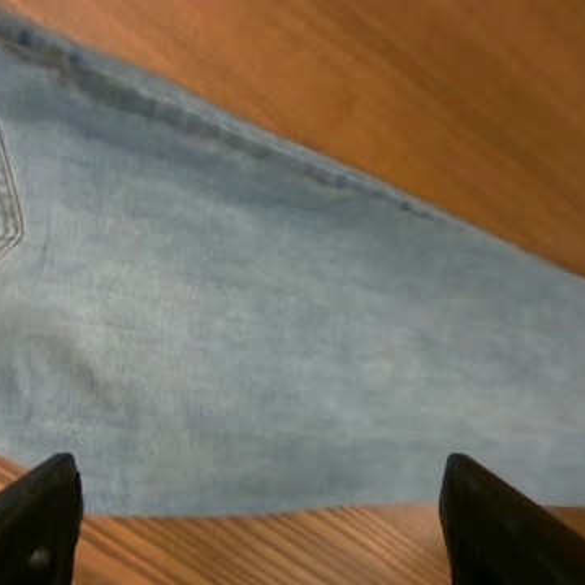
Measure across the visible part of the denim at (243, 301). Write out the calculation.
True span ≈ 24.4 cm
Edges: (150, 514), (310, 151)
Span in the image = √((310 - 150)² + (514 - 151)²) = 397 px
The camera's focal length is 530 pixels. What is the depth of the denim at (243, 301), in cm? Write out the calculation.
Distance = focal length × true span / span in the image = 530 × 24.4 / 397 = 32.6 cm
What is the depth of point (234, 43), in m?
0.323
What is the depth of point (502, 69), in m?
0.375
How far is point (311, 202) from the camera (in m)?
0.338
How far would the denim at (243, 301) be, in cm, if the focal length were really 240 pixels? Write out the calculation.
Distance = focal length × true span / span in the image = 240 × 24.4 / 397 = 14.8 cm
